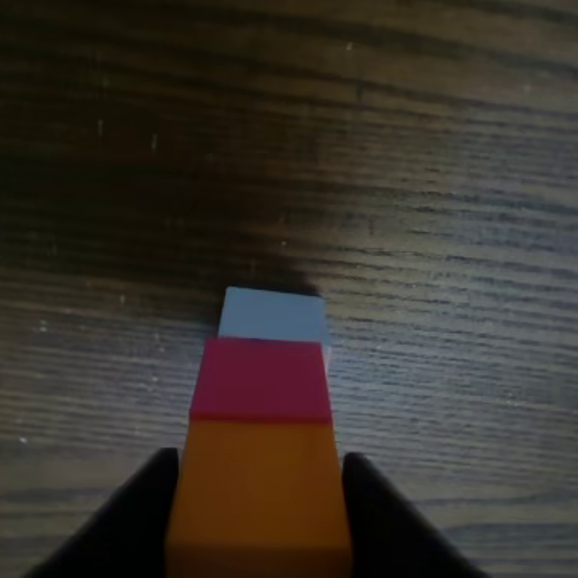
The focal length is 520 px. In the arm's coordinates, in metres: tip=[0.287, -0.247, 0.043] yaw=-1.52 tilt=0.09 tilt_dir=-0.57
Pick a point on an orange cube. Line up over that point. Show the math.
Orange cube: pixel (261, 522)
Going straight down, the gripper lands at: (255, 343)
Error right in the image ~ 0.001 m
Error up in the image ~ 0.012 m (as if seen from straight overhead; perspective puts the point's pixel below the landing spot)
Image right, in the arm's axes = (cos(yaw), sin(yaw)) = (cos(-1.52), sin(-1.52)) = (0.051, -0.999)
Image up, in the arm's axes = (-sin(yaw), cos(yaw)) = (0.999, 0.051)
Move = error right * image right + error up * image up = 0.001 * (0.051, -0.999) + 0.012 * (0.999, 0.051) = (0.012, 0.000) m
Goal = tip + move = (0.287, -0.247) + (0.012, 0.000) = (0.299, -0.247) m
Distance to move = sqrt(0.012**2 + 0.000**2) = 0.012 m
Lined up before the move (within 0.02 m)? 0.012 < 0.02, so yes
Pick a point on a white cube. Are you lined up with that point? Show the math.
White cube: pixel (272, 314)
Going straight down, the gripper lands at: (255, 343)
Error right in the image ~ 0.004 m
Error up in the image ~ 0.014 m
Image right, in the arm's axes = (cos(yaw), sin(yaw)) = (cos(-1.52), sin(-1.52)) = (0.051, -0.999)
Image up, in the arm's axes = (-sin(yaw), cos(yaw)) = (0.999, 0.051)
Move = error right * image right + error up * image up = 0.004 * (0.051, -0.999) + 0.014 * (0.999, 0.051) = (0.014, -0.003) m
Goal = tip + move = (0.287, -0.247) + (0.014, -0.003) = (0.301, -0.250) m
Distance to move = sqrt(0.014**2 + (-0.003)**2) = 0.014 m
Lined up (within 0.02 m)? 0.014 < 0.02, so yes
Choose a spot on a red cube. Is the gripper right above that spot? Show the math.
Red cube: pixel (261, 382)
Going straight down, the gripper lands at: (255, 343)
Error right in the image ~ 0.001 m
Error up in the image ~ 0.014 m (as if seen from straight overhead; perspective puts the point's pixel below the landing spot)
Image right, in the arm's axes = (cos(yaw), sin(yaw)) = (cos(-1.52), sin(-1.52)) = (0.051, -0.999)
Image up, in the arm's axes = (-sin(yaw), cos(yaw)) = (0.999, 0.051)
Move = error right * image right + error up * image up = 0.001 * (0.051, -0.999) + 0.014 * (0.999, 0.051) = (0.014, 0.000) m
Goal = tip + move = (0.287, -0.247) + (0.014, 0.000) = (0.301, -0.247) m
Distance to move = sqrt(0.014**2 + 0.000**2) = 0.014 m
Lined up (within 0.02 m)? 0.014 < 0.02, so yes
